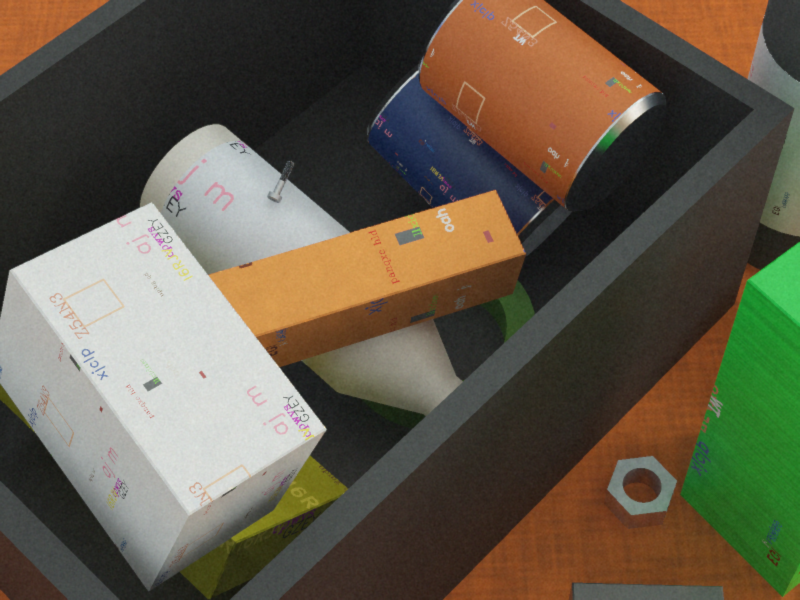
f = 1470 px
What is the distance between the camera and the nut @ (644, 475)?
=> Around 77.8 centimetres.
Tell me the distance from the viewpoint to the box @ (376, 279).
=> Around 69.5 centimetres.
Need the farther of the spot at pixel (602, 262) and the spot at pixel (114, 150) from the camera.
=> The spot at pixel (114, 150).
